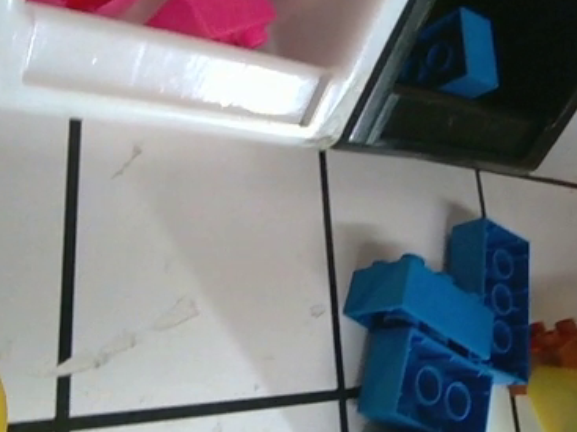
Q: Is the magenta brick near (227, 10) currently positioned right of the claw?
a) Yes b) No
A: b)
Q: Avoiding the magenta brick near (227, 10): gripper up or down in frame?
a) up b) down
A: b)
